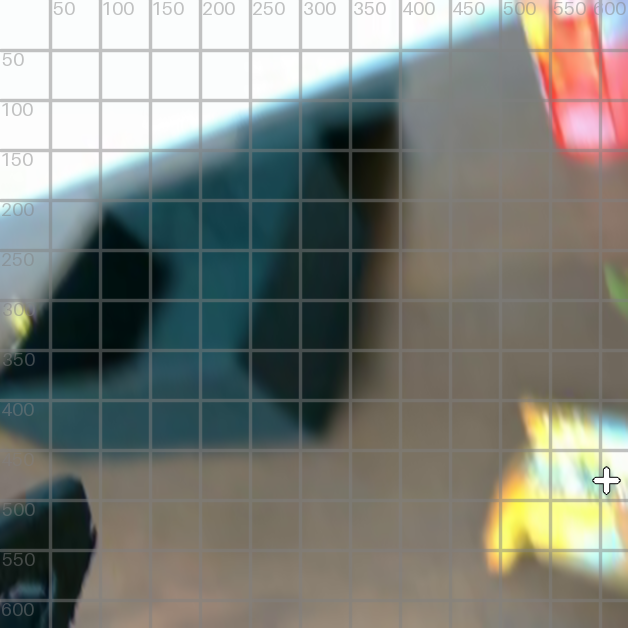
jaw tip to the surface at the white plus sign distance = 13.8 cm
